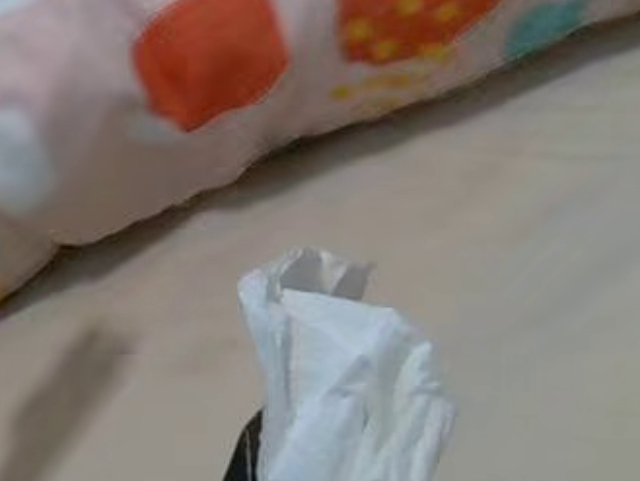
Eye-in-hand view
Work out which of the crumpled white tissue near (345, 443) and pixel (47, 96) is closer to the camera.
the crumpled white tissue near (345, 443)
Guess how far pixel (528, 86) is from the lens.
0.347 m
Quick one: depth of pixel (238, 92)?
0.296 m
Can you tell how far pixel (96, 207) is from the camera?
0.321 m
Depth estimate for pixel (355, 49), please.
0.296 m
